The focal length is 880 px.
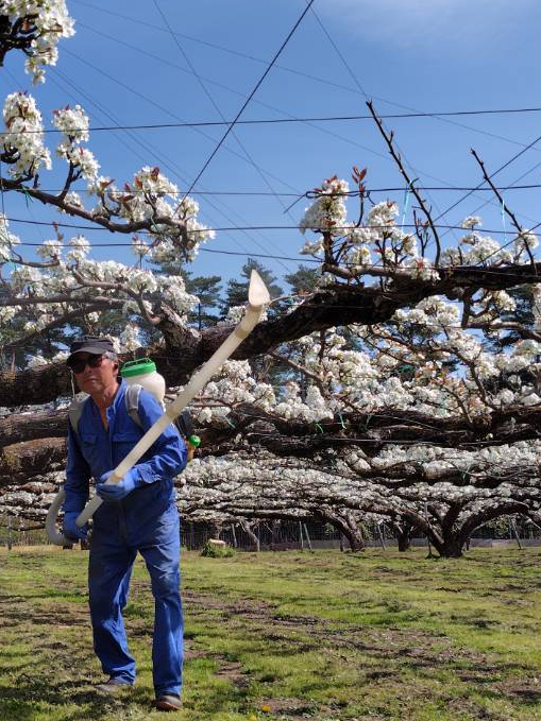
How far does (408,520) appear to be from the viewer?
32.3 meters

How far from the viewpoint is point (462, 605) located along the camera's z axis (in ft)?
47.9

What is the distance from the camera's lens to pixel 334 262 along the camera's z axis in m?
8.84

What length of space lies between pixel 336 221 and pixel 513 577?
15089 mm

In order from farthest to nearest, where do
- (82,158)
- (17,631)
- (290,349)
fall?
(290,349)
(17,631)
(82,158)

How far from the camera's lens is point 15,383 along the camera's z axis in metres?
9.90

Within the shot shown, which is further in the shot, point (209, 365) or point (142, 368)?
point (142, 368)

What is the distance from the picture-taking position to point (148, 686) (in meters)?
6.74

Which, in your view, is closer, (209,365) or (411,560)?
(209,365)

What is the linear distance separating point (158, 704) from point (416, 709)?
1904 millimetres

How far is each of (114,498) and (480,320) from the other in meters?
7.41

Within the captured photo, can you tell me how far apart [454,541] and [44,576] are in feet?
52.5

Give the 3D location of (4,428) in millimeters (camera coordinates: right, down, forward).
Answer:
(-3548, 911, 11548)

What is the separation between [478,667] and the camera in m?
8.53

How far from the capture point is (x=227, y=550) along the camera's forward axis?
1368 inches

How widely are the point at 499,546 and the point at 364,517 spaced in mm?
7423

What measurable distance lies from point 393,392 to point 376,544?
3402 cm

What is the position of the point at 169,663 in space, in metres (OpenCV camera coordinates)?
(-0.69, 2.06, 5.95)

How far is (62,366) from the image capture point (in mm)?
9704

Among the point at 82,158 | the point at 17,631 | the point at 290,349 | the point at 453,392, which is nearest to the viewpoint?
the point at 82,158

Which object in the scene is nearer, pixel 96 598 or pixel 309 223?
pixel 96 598

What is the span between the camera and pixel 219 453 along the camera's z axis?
50.3 ft

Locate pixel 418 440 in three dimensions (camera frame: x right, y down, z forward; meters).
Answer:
(2.20, 1.21, 13.54)
